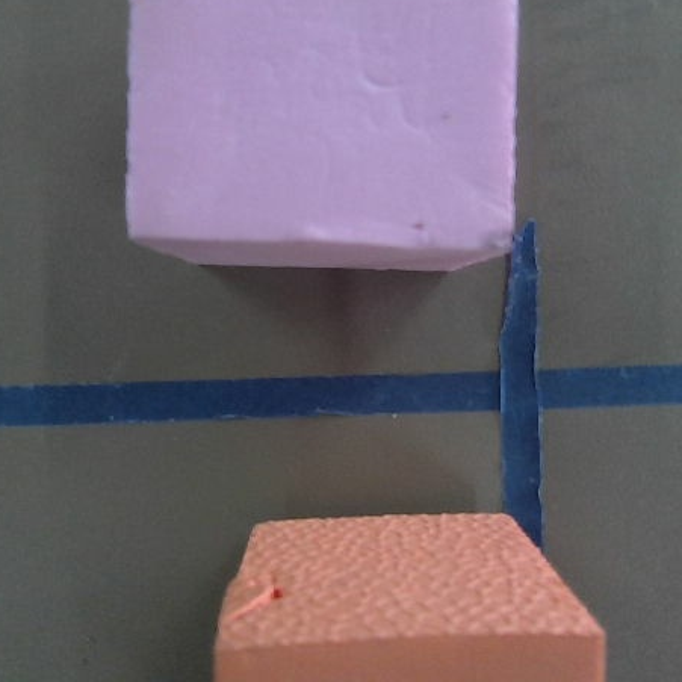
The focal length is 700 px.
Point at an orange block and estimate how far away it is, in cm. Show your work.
Location: (381, 598)
Opposite edges: (226, 598), (575, 598)
Size in pixels = 575 - 226 = 349 px
Real size ≈ 5.9 cm
Distance = focal length × real size / size in pixels = 700 × 5.9 / 349 = 11.8 cm
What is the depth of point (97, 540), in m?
0.170
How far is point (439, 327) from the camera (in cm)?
17.2
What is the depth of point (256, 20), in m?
0.112
